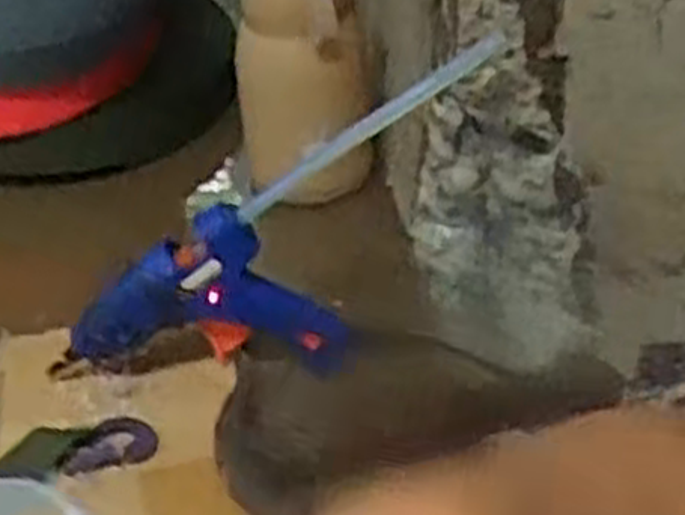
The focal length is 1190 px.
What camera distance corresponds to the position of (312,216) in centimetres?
68.3

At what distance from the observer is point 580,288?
1.963ft

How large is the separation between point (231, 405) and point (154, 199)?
23.1cm

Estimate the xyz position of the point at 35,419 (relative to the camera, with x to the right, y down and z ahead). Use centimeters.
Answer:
(-14.5, 7.7, 55.1)

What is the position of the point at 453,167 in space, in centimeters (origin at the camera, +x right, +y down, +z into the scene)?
(5.5, -4.5, 60.4)

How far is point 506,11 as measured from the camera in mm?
508

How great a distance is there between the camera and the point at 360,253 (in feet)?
2.253

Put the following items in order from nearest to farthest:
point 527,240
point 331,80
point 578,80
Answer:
1. point 578,80
2. point 527,240
3. point 331,80

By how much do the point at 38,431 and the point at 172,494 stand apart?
79 mm

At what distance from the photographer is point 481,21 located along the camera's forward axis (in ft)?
1.681

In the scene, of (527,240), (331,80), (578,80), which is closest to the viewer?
(578,80)

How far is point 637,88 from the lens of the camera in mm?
533

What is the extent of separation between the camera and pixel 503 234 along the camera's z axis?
2.007ft

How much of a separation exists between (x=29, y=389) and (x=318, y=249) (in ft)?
0.634

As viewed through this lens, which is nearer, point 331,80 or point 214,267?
point 214,267

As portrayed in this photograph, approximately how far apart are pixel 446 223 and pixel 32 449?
25.2 cm

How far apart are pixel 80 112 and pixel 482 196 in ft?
0.820

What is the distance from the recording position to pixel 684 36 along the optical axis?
1.706 ft

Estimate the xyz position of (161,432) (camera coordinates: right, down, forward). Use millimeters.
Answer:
(-84, 82, 548)

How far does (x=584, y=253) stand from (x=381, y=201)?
154mm

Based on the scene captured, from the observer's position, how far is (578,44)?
0.516m

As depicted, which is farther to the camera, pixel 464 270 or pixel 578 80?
pixel 464 270
